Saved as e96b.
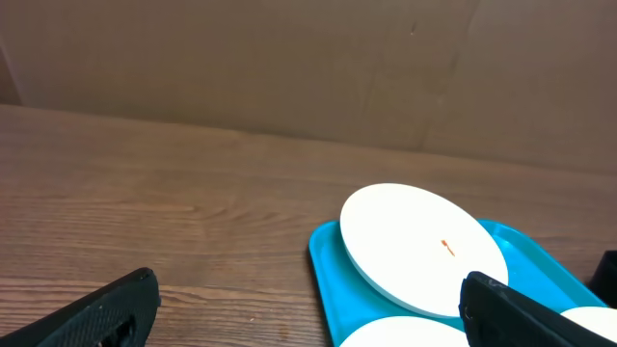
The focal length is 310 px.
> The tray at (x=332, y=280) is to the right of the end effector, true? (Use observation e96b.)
Yes.
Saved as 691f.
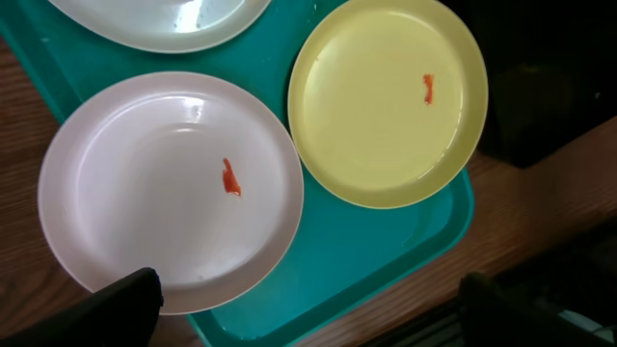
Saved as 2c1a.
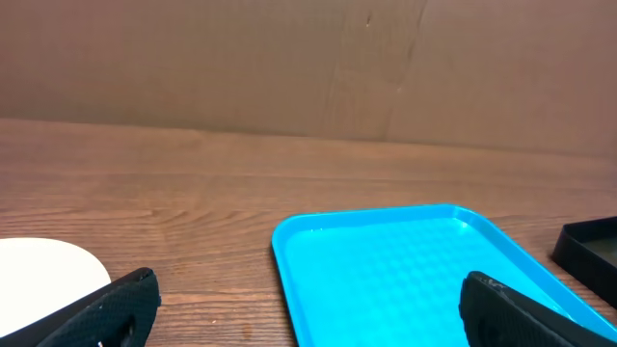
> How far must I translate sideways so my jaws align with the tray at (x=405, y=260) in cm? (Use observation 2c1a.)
10.9 cm to the right.
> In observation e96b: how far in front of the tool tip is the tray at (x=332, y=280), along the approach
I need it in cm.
16.4 cm.
